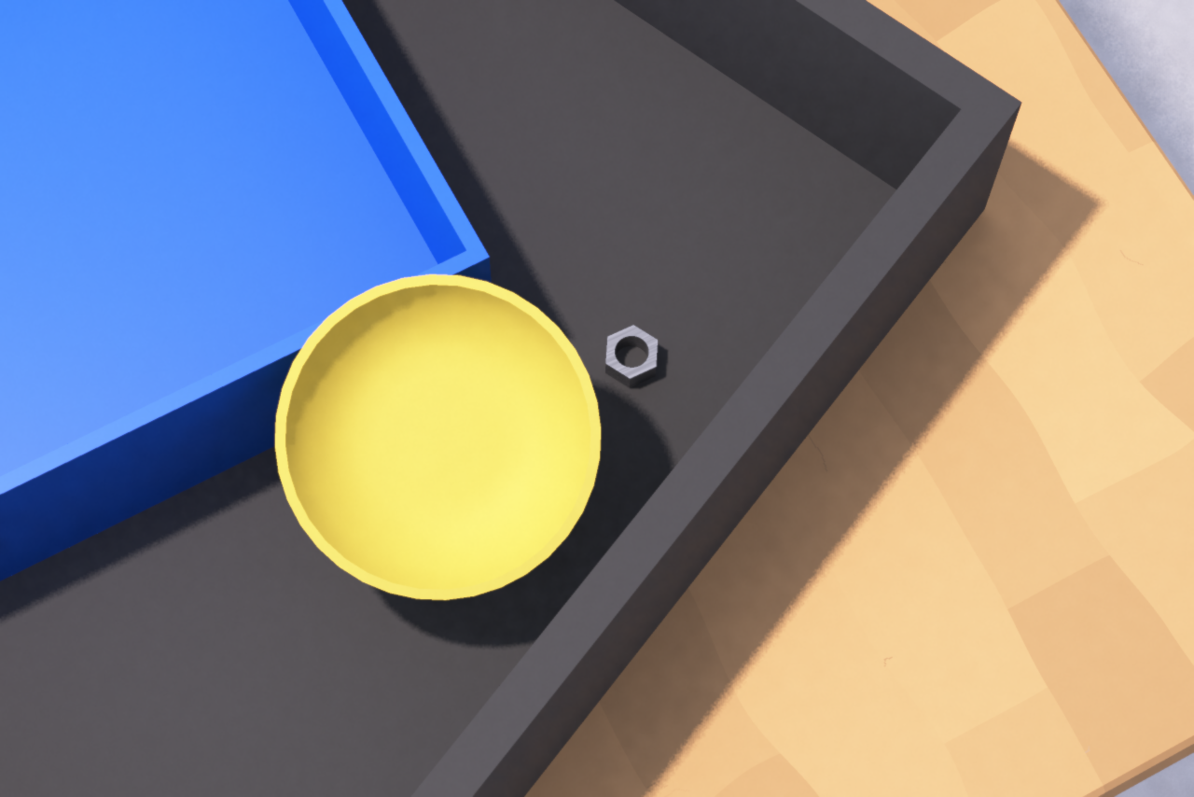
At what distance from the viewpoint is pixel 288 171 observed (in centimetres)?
83.0

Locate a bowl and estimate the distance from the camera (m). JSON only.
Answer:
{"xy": [437, 437], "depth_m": 0.758}

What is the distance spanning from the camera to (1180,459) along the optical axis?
802mm

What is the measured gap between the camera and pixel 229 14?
2.793ft

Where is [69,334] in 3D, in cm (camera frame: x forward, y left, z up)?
(80.8, 16.9, 2.1)

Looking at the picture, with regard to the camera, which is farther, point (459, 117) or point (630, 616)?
point (459, 117)

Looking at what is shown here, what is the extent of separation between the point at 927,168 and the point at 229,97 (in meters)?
0.239

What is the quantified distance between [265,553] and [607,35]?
213 millimetres

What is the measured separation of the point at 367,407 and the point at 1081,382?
0.761ft

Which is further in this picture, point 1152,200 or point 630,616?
point 1152,200

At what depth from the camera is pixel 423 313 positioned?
750 mm

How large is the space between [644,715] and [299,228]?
0.643ft

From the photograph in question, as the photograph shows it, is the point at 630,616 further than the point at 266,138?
No

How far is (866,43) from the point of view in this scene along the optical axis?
771 mm

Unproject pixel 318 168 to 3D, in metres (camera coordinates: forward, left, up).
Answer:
(0.830, 0.092, 0.076)

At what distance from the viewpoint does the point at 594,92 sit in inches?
33.27

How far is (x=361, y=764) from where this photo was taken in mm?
761

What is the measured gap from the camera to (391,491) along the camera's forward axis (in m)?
0.758
